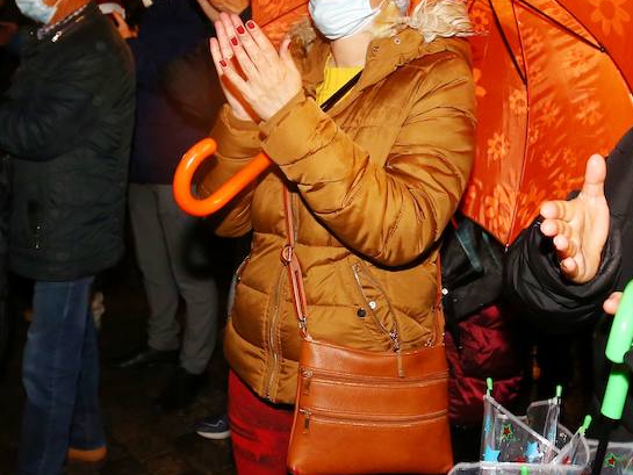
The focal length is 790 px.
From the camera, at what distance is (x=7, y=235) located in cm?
348

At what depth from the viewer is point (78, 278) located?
134 inches

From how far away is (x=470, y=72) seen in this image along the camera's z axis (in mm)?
2250

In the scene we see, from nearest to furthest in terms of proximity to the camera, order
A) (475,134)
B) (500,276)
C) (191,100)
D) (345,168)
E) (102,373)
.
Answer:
(345,168), (475,134), (500,276), (191,100), (102,373)

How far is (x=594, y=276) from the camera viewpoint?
1696 millimetres

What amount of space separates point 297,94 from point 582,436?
91cm

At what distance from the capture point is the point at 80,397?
3.87 m

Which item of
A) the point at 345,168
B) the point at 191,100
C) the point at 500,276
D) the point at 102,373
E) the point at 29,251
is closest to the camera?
the point at 345,168

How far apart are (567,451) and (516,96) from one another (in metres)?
1.40

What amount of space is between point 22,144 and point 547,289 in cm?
231

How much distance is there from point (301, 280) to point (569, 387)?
9.78ft

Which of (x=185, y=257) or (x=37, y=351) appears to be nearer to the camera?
(x=37, y=351)

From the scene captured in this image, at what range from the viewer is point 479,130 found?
105 inches

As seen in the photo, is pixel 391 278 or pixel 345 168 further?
pixel 391 278

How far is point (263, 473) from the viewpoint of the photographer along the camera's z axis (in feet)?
8.27

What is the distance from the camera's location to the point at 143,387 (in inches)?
191

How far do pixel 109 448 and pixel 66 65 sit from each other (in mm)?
2056

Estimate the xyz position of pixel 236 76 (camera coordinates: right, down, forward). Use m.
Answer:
(-0.19, -0.38, 1.80)

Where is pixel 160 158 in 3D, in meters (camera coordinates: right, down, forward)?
(-0.90, -0.46, 4.52)

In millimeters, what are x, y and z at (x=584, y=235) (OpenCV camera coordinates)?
(543, -10, 1651)

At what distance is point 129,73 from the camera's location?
343 centimetres

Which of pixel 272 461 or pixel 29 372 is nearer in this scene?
pixel 272 461

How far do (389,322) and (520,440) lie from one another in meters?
0.77
